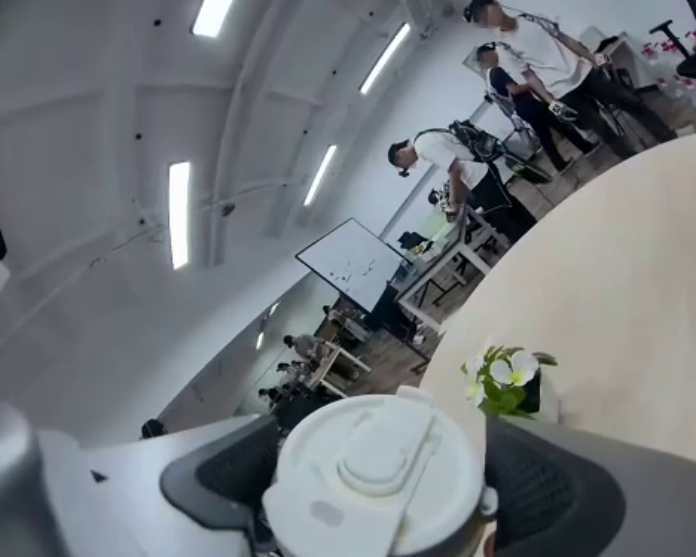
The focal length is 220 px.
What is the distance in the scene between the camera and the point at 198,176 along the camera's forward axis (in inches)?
96.03

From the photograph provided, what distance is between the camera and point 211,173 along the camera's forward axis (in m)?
2.59

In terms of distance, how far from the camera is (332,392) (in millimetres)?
3001

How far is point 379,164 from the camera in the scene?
4353 millimetres

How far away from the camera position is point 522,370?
0.613 feet

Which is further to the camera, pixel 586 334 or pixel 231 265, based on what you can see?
pixel 231 265

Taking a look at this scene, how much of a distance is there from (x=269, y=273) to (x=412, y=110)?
12.922ft

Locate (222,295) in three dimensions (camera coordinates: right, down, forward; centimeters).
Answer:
(-199.7, 23.4, 338.6)

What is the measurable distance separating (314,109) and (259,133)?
1055mm

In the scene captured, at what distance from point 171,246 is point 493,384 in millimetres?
2632

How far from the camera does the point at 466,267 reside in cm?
278.7

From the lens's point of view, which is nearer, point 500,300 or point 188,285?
point 500,300

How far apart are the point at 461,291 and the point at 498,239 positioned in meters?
0.74

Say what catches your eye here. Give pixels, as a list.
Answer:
- white lid (375, 502)

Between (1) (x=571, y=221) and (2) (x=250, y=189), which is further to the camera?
(2) (x=250, y=189)

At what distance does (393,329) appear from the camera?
2.08 metres

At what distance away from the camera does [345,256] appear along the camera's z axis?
2.34 metres

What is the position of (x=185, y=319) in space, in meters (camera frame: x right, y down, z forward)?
(-2.365, 0.526, 2.902)
